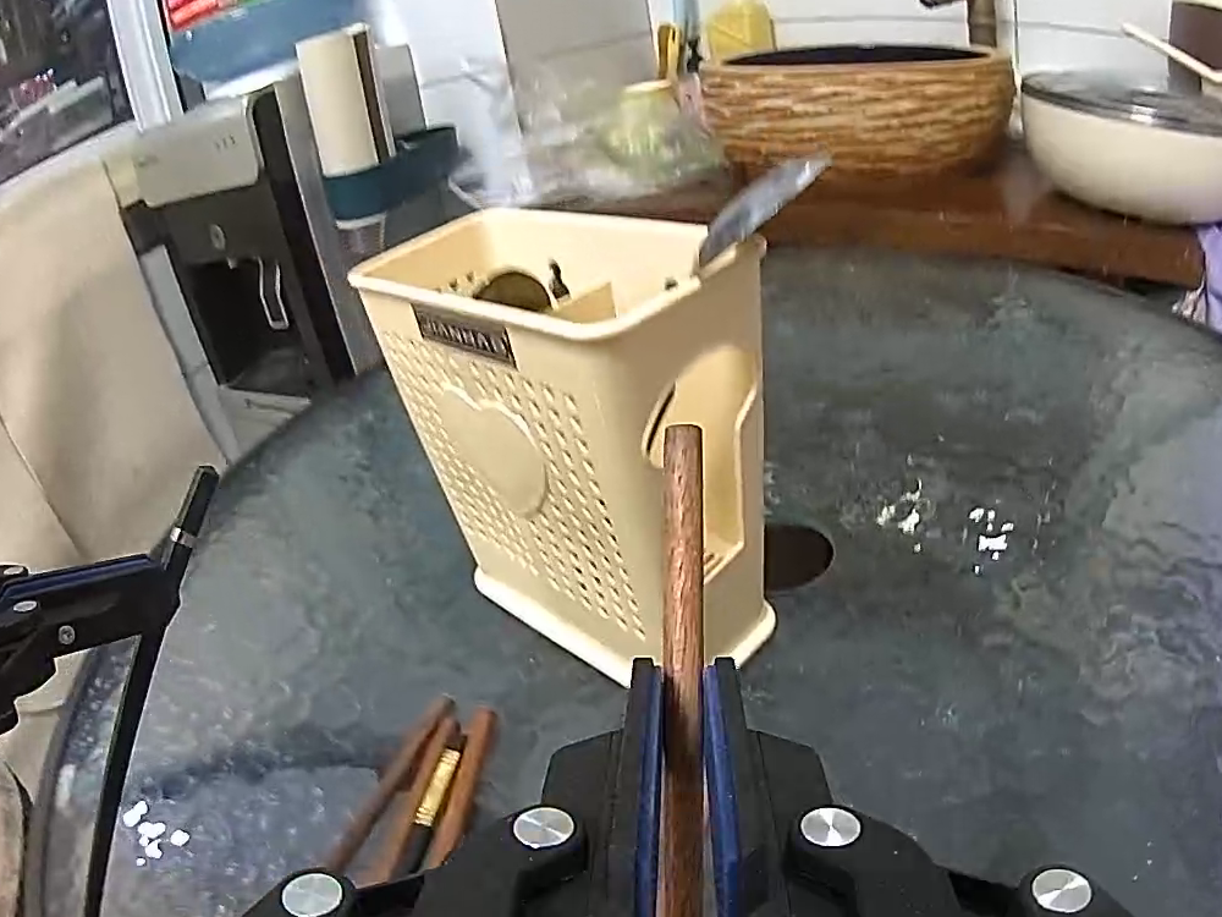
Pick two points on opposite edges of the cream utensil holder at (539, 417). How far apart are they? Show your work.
True size ≈ 17.1 cm
Edge pixels: (555, 213), (568, 650)
Size in pixels = √((568 - 555)² + (650 - 213)²) = 437 px
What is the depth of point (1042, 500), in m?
0.33
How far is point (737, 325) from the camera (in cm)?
20.8
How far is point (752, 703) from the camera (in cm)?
26.7
